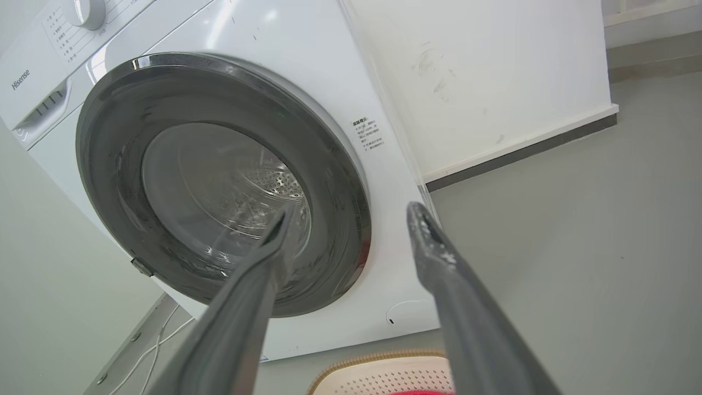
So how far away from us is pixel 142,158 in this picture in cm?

Approx. 43.5 cm.

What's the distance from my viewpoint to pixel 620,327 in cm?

Approx. 45.4 cm.

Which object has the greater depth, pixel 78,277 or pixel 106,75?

Pixel 78,277.

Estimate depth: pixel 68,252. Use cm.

Approx. 101.8 cm.

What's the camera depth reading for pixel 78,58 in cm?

Approx. 38.4 cm.

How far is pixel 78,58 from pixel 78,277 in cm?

Approx. 107.8 cm.

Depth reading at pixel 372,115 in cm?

Approx. 37.2 cm.

